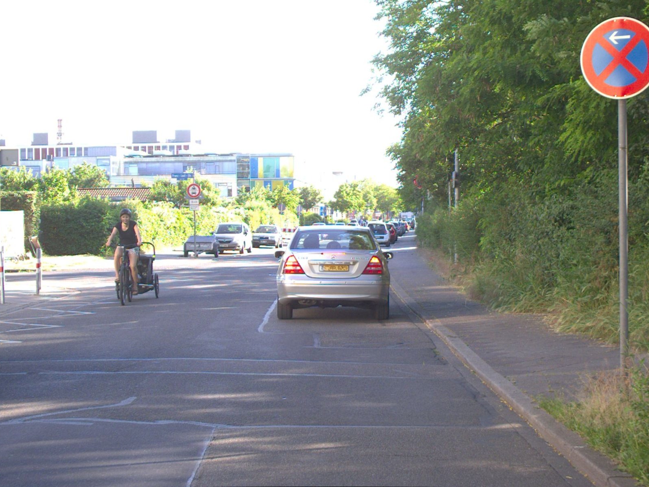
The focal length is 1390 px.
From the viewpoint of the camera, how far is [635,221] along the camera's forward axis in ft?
52.4

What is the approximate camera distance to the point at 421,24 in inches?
1163

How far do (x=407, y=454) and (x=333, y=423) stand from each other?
4.47ft

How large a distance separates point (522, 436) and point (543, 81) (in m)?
9.22

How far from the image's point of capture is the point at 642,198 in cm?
1704

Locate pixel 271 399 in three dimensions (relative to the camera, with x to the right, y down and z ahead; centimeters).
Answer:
(-45, 131, 1180)

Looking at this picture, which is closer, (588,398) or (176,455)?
(176,455)

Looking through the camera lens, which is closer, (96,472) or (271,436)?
(96,472)

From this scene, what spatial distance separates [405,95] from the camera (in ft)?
87.2

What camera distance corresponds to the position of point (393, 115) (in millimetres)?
30291

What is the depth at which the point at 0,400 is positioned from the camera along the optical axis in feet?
39.2

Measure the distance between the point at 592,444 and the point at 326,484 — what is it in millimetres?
2087

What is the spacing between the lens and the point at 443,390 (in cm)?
1264

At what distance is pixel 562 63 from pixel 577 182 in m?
2.61

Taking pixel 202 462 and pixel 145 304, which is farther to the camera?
pixel 145 304

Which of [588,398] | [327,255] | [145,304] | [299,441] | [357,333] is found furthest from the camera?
[145,304]

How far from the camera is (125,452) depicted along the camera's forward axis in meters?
9.03

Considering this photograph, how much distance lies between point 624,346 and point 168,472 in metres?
7.97

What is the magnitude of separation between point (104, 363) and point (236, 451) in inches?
233

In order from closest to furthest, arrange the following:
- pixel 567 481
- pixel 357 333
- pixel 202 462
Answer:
pixel 567 481, pixel 202 462, pixel 357 333

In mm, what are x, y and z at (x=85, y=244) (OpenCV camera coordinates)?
(-9806, 59, 56927)

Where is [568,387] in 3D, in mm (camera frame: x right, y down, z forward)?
(2146, 1259, 12237)

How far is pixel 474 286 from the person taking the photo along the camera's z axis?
2987 centimetres
